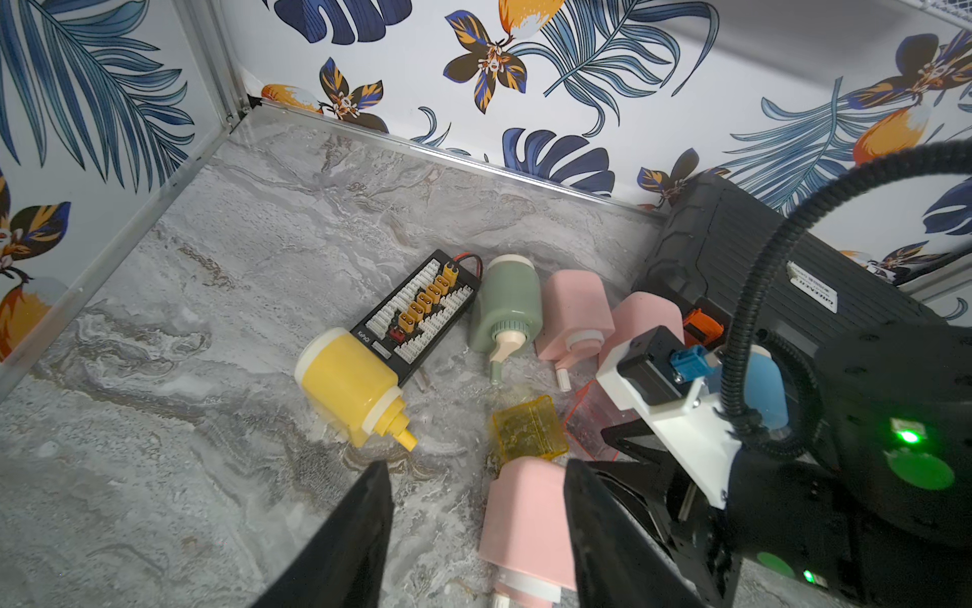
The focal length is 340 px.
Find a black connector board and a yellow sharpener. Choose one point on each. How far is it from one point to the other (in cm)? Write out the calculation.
Black connector board: at (420, 310), depth ≈ 33.7 cm
Yellow sharpener: at (352, 391), depth ≈ 23.0 cm
Gap in the image plane ≈ 5.3 cm
Depth gap = 33.7 − 23.0 = 10.7 cm
Distance = √(gap in the image plane² + depth gap²) = √(5.3² + 10.7²) = 11.9 cm
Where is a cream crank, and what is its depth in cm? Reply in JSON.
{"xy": [510, 340], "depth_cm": 29.8}
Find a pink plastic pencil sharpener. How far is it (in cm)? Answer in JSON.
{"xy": [525, 521], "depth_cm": 21.8}
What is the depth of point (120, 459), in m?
0.25
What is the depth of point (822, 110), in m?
0.44
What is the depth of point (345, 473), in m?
0.28
